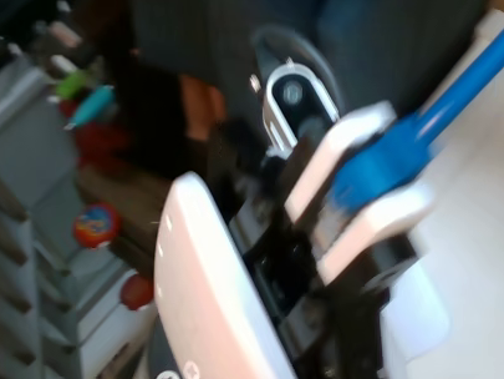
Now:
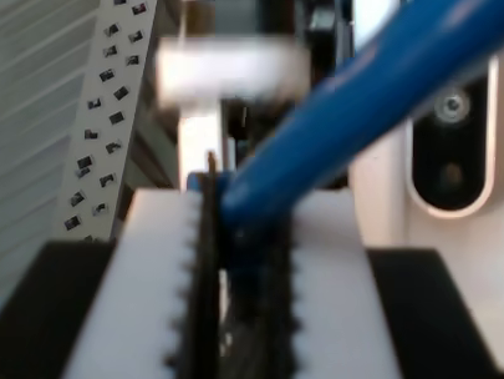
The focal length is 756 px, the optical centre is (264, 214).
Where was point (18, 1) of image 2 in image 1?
out of view
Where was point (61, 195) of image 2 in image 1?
out of view
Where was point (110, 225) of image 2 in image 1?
out of view
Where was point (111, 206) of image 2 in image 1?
out of view
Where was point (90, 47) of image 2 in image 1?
out of view
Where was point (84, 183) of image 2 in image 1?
out of view
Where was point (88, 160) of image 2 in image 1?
out of view
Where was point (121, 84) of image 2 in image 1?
out of view
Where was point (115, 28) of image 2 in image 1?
out of view
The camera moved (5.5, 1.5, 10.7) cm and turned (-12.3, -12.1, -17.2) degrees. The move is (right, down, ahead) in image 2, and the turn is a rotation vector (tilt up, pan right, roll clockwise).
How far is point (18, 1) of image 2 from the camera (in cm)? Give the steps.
Same point in image 1: out of view, so can't triangulate
Depth by eye ≈ 312.9 cm
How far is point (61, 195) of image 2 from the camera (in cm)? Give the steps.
Same point in image 1: out of view, so can't triangulate
Depth by eye ≈ 311.3 cm
